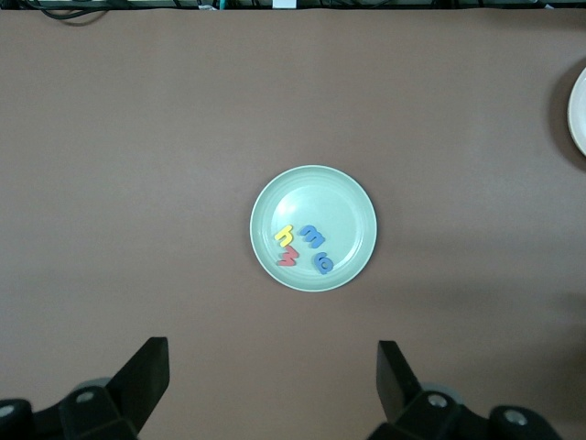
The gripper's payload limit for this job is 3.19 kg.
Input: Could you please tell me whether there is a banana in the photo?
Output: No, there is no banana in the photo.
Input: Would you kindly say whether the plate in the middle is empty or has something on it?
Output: The plate has a few small colourful pieces on it.
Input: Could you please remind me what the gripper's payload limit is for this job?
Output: 3.19 kg
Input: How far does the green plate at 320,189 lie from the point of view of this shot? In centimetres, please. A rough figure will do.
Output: 58 cm
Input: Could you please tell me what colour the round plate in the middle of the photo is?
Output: The plate is a pale mint green.
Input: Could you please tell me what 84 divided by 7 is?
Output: It is 12.
